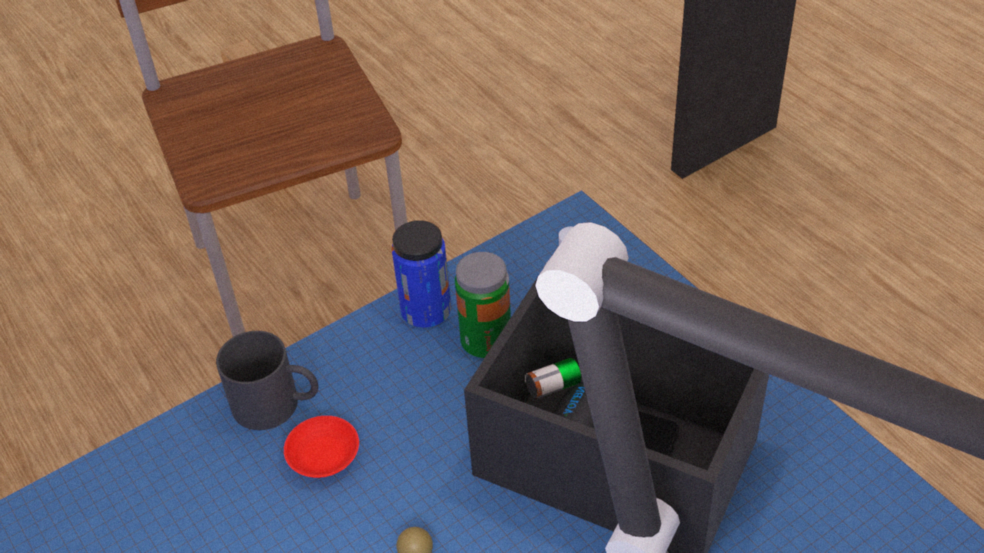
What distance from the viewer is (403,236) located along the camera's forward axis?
1.597m

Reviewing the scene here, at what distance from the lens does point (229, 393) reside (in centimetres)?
153.2

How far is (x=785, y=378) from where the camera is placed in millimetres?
1008

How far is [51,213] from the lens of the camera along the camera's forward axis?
2937mm

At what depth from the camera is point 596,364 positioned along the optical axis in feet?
3.668

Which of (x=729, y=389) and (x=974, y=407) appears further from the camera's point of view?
(x=729, y=389)

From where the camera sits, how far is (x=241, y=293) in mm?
2723

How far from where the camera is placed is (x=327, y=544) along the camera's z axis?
1.447 meters

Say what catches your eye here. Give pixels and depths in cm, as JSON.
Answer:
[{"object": "jar", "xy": [421, 273], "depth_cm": 159.6}]

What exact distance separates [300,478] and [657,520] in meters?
0.473

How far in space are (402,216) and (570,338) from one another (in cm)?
100.7

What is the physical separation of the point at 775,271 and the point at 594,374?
1658mm

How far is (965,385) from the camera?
8.038 feet

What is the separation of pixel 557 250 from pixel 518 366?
455mm

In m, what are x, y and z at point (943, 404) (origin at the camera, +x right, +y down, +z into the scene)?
(0.358, 0.101, 0.961)

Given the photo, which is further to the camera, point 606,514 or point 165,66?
point 165,66

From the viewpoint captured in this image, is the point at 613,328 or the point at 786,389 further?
the point at 786,389

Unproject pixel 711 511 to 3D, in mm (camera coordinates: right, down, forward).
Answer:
(241, 259, 1332)
